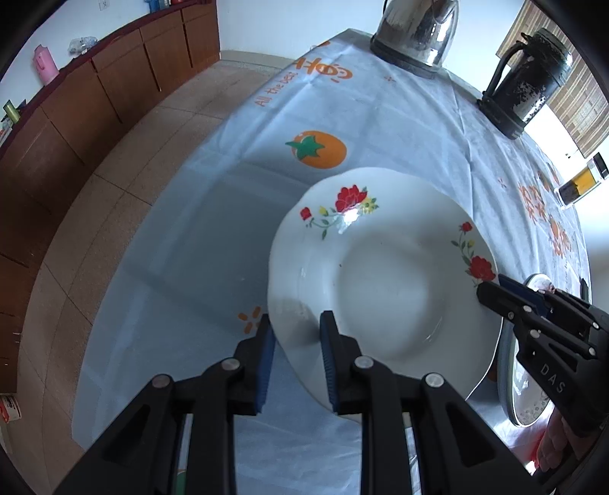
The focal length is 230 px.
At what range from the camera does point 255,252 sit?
168 millimetres

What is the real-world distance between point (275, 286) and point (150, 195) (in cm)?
129.2

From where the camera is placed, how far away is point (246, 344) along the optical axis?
0.093 m

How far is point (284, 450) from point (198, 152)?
0.263 meters

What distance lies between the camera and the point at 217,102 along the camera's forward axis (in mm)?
1326

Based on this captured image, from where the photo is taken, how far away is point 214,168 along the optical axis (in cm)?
18.6

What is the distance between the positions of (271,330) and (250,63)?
2.383 m

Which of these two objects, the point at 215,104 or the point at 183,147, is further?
the point at 215,104

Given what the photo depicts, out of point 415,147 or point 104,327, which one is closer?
point 104,327

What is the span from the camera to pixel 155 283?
0.498 feet

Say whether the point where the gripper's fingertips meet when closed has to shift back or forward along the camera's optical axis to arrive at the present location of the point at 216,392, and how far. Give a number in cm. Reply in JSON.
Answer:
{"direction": "back", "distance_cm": 6.8}

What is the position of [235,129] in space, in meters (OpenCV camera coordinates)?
(-0.064, -0.133, 0.203)

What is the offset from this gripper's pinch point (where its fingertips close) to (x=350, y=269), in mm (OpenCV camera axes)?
(36, -29, 26)

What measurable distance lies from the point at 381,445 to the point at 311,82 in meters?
0.351

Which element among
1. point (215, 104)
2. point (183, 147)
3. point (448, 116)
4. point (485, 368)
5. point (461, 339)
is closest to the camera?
point (485, 368)

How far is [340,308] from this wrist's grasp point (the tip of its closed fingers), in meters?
0.032

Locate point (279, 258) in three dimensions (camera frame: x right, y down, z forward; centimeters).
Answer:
(-1.0, -0.1, 12.7)

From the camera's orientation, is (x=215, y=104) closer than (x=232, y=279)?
No

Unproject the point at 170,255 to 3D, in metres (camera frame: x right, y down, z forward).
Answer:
(-0.098, -0.004, 0.159)

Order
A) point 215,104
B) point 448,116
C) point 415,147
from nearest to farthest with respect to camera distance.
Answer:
point 415,147 < point 448,116 < point 215,104

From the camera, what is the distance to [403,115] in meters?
0.244

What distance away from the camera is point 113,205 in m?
1.021

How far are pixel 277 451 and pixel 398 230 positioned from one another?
189 millimetres

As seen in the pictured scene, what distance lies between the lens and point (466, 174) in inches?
8.89

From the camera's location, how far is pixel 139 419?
47 millimetres

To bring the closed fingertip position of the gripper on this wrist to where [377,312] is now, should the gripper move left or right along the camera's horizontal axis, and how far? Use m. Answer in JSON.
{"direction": "right", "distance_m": 0.054}

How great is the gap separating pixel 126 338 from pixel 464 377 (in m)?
0.249
